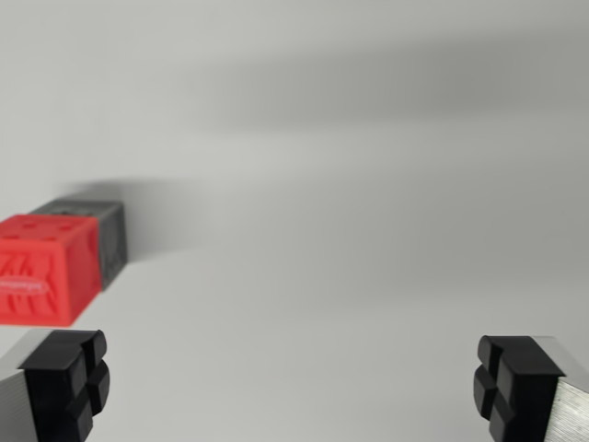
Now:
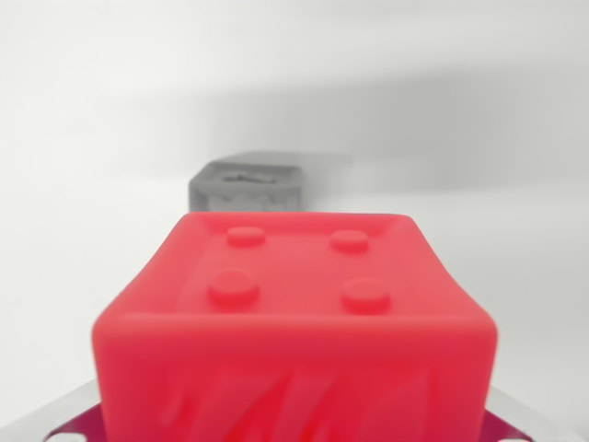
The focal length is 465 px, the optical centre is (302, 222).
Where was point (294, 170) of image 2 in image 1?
[116, 204]
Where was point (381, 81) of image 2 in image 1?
[174, 139]
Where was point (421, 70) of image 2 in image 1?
[201, 131]
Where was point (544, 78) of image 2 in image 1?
[291, 135]
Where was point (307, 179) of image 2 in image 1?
[129, 210]
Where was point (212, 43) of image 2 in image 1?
[45, 115]
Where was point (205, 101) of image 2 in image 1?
[45, 156]
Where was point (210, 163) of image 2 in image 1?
[53, 200]
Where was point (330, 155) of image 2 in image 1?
[144, 192]
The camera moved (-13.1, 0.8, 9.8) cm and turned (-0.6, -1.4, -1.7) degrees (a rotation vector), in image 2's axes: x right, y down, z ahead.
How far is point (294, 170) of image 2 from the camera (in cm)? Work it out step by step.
Match in image 1: (116, 204)
Lens distortion: small
With the camera's turn undone = (116, 204) rotated by (0.6, 1.4, 1.7) degrees = (130, 194)
Parallax in x = 130 - 294 = -164 px
Pixels from centre = 130 - 302 = -172 px
Depth = (focal length · move right - pixels from centre · move ahead) / parallax = (465 · (-13.1) - (-172) · 9.8) / (-164) = (-6091.5 - (-1685.6)) / (-164) = -4405.9 / (-164) = 26.9 cm
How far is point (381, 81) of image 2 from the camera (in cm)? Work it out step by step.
Match in image 1: (174, 139)
Lens distortion: small
With the camera's turn undone = (174, 139) rotated by (0.6, 1.4, 1.7) degrees = (188, 131)
Parallax in x = 188 - 381 = -193 px
Pixels from centre = 188 - 302 = -114 px
Depth = (focal length · move right - pixels from centre · move ahead) / parallax = (465 · (-13.1) - (-114) · 9.8) / (-193) = (-6091.5 - (-1117.2)) / (-193) = -4974.3 / (-193) = 25.8 cm
